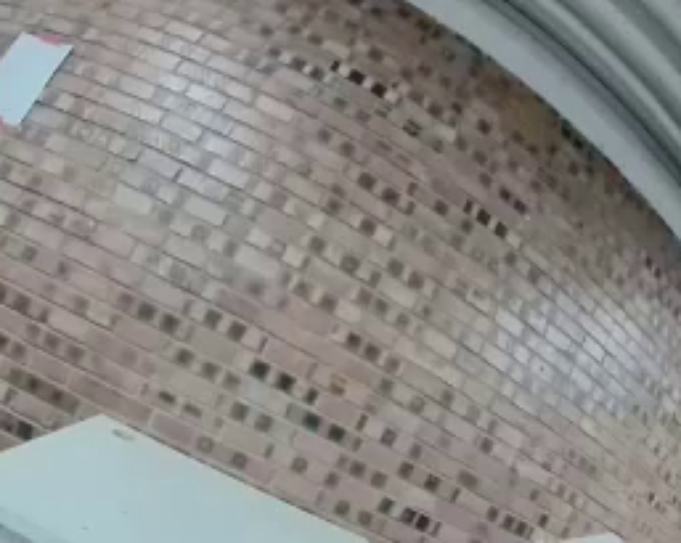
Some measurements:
> Is it the surface at (565, 290) or the surface at (306, 332) that's farther from the camera? Tell me briefly.
Probably the surface at (565, 290).
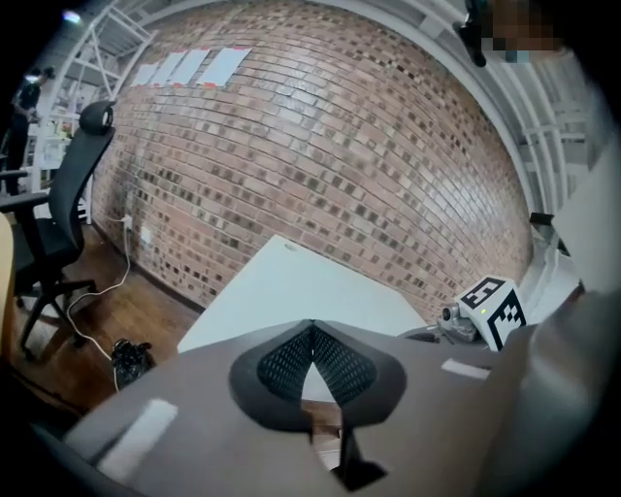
> Is it the surface at (208, 324) or the surface at (344, 301) that's farther from the camera? Tell me briefly.
Probably the surface at (344, 301).
